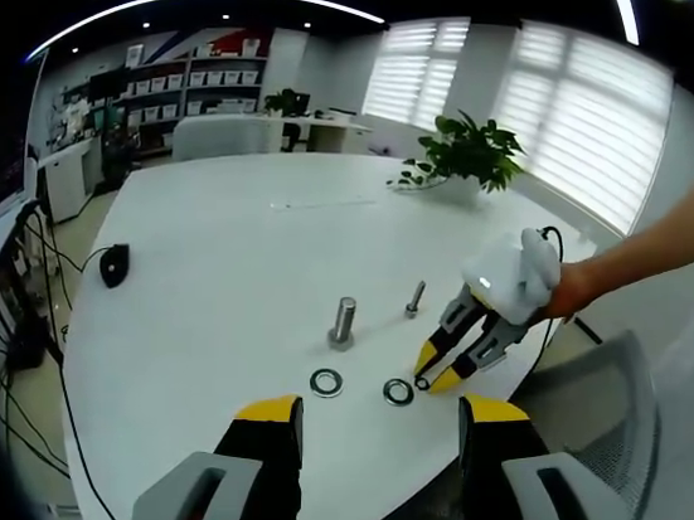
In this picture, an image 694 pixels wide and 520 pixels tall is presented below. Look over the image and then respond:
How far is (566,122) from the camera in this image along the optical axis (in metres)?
1.50

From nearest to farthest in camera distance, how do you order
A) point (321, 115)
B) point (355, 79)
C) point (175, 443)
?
1. point (175, 443)
2. point (321, 115)
3. point (355, 79)

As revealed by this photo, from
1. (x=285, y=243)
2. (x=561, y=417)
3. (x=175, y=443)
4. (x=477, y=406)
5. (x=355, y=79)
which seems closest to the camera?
(x=477, y=406)

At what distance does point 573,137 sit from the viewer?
148.0 centimetres

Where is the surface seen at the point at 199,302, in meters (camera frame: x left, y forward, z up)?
(0.208, 0.330, -0.055)

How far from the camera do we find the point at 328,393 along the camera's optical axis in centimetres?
25.9

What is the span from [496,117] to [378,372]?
107.87 inches

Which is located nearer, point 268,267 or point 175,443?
point 175,443

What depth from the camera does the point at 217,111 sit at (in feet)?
10.95

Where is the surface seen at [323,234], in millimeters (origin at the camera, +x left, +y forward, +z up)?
(49, 546, 52)

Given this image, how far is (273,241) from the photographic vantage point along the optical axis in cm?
49.2

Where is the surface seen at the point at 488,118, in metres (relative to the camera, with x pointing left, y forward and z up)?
(-1.361, 2.142, 1.465)

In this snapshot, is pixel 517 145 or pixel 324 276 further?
pixel 517 145

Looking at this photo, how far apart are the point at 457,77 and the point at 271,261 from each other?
3063 mm

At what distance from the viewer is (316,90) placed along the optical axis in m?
4.03

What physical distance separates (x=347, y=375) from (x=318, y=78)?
5.00 meters

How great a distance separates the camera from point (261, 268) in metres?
0.41

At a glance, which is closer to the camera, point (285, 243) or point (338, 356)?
point (338, 356)

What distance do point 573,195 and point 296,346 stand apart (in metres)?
2.45

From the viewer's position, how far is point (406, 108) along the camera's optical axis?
3.01 meters

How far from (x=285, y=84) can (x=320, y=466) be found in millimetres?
4787

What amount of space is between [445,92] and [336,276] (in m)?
3.07

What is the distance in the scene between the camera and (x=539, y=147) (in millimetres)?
1780
